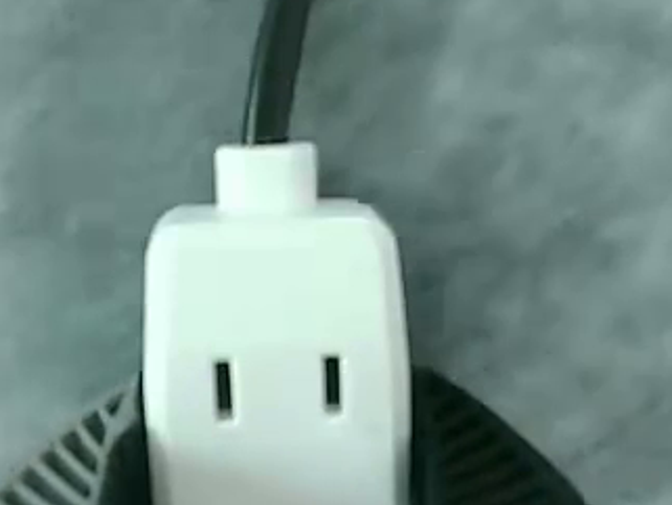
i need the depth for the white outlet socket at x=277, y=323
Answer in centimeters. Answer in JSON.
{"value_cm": 9.6}
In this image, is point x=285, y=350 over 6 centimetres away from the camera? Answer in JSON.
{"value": true}
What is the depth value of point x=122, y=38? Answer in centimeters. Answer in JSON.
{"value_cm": 10.5}
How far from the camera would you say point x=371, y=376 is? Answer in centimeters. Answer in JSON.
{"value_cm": 9.7}
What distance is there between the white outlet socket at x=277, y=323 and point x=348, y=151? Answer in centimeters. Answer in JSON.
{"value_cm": 2.5}
